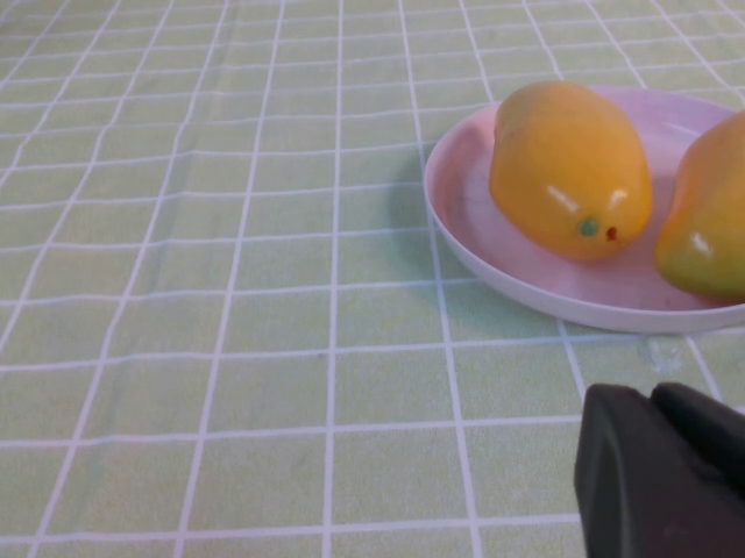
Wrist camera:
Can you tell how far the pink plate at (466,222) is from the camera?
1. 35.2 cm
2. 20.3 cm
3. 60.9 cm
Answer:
1. 35.2 cm
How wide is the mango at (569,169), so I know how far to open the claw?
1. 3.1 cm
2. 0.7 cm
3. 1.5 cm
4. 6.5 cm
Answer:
4. 6.5 cm
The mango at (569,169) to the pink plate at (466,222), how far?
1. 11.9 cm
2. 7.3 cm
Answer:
2. 7.3 cm
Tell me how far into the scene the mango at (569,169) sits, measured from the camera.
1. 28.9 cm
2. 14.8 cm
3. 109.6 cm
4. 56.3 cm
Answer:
1. 28.9 cm
